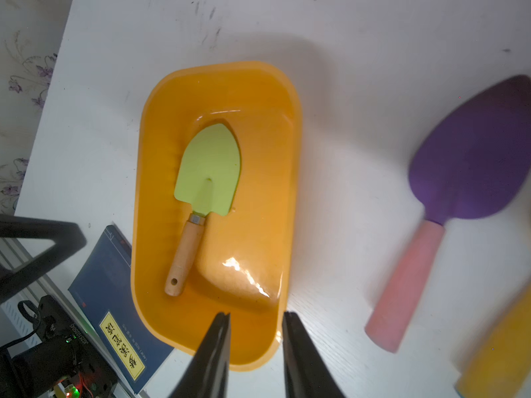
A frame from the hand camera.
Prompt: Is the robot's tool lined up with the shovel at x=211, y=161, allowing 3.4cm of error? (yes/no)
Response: no

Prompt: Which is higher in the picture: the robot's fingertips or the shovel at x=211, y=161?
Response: the shovel at x=211, y=161

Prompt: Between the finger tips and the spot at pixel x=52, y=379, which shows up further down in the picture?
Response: the spot at pixel x=52, y=379

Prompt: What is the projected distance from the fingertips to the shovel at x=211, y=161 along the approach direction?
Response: 185mm

